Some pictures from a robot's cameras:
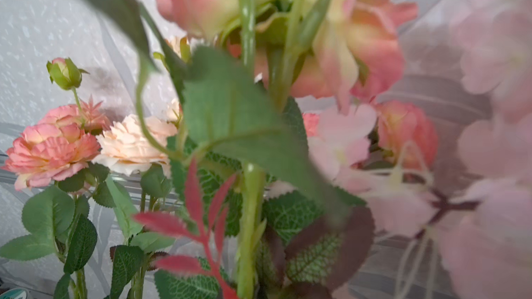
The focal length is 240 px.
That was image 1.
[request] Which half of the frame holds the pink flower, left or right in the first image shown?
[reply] Left
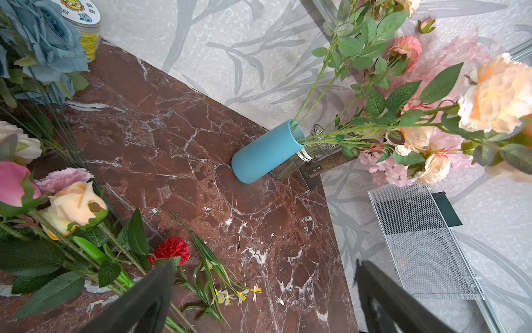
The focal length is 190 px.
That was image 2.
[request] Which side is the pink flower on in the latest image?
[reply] Left
